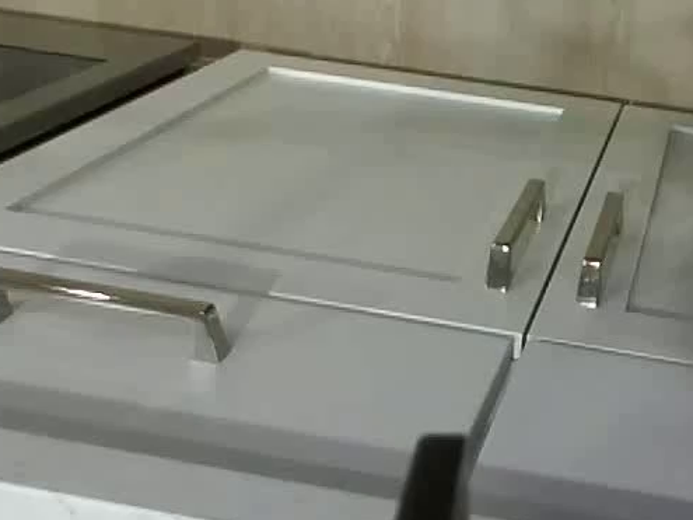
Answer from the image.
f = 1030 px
what depth is the point at (380, 98) at
No need to be exact.
Answer: About 115 centimetres
What distance is there between the cabinets near (317, 161) and the point at (443, 334)? No need to be exact.
Answer: About 34 centimetres
Please estimate how far the point at (45, 440) lies from the point at (675, 407). No need to be exact.
Answer: About 32 centimetres
